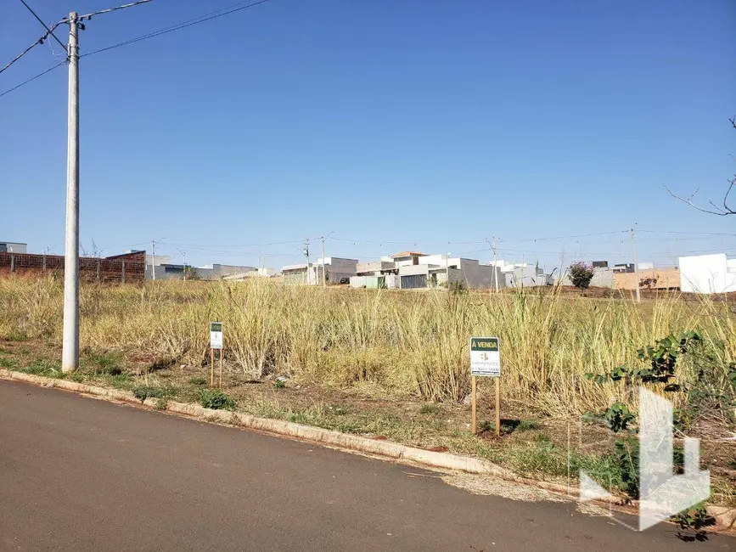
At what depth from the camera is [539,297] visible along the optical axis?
8742 millimetres

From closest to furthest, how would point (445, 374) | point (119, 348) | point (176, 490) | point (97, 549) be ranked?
1. point (97, 549)
2. point (176, 490)
3. point (445, 374)
4. point (119, 348)

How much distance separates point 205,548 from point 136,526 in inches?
28.5

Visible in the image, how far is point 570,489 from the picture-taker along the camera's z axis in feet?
16.9

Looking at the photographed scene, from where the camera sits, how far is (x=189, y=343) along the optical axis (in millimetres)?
13898

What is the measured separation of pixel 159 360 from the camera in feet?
42.7

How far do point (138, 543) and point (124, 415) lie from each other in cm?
472

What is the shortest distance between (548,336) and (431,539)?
4.98 m

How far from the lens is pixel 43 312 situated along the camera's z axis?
19.1 m

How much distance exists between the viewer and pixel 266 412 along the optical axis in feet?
26.4

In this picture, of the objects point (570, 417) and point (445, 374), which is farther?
point (445, 374)

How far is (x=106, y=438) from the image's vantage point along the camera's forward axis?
22.9 ft

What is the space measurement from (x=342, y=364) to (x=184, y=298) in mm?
8214

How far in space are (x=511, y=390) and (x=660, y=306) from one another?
2433mm

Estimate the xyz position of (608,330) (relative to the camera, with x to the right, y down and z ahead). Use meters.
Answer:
(3.73, 0.85, 8.72)

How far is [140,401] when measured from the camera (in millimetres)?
9273

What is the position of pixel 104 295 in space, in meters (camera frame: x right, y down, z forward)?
(-9.16, 0.66, 19.55)

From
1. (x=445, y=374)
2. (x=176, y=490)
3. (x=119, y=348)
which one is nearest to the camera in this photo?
(x=176, y=490)

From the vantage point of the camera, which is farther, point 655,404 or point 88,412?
point 88,412

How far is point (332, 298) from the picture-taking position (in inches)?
563

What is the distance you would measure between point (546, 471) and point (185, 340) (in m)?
10.5

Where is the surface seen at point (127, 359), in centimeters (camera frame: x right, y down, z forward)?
(-574, 200, 1343)
